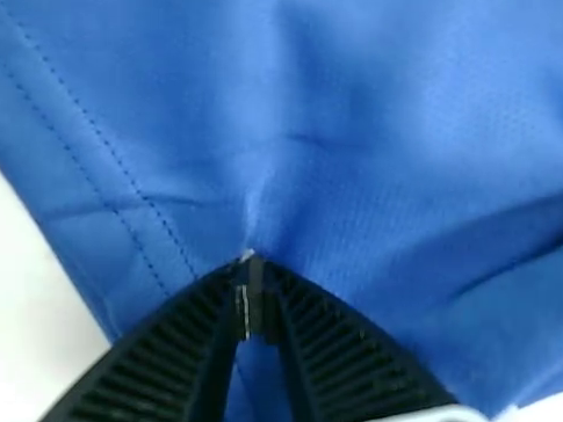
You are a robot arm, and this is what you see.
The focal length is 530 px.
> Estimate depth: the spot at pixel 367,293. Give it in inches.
5.2
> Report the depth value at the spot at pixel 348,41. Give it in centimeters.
11.2
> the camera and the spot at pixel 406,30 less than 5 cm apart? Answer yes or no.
No.
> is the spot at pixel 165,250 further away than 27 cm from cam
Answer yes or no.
No.
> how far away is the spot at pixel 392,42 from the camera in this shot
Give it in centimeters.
11.2
